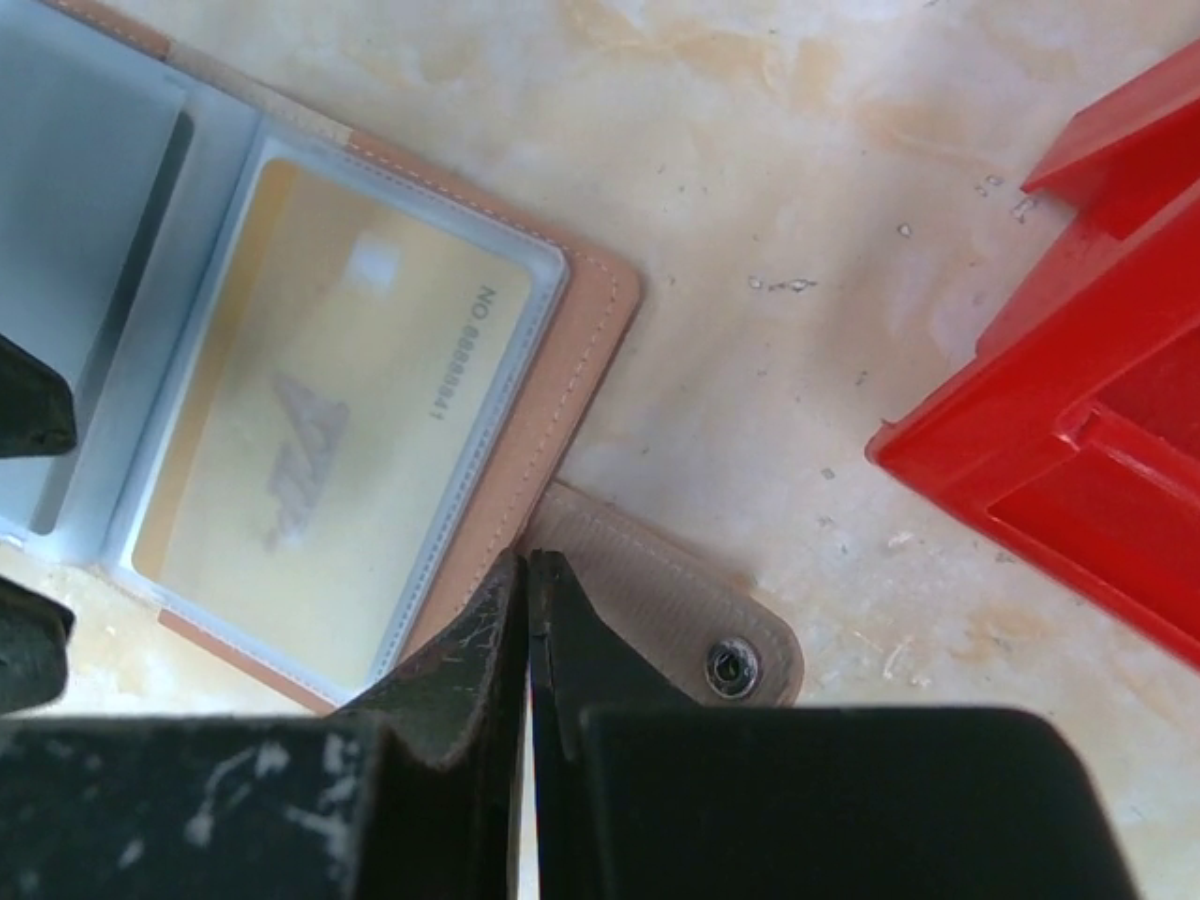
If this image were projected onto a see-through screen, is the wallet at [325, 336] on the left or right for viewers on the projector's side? left
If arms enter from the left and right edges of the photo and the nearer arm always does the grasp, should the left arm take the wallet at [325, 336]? yes
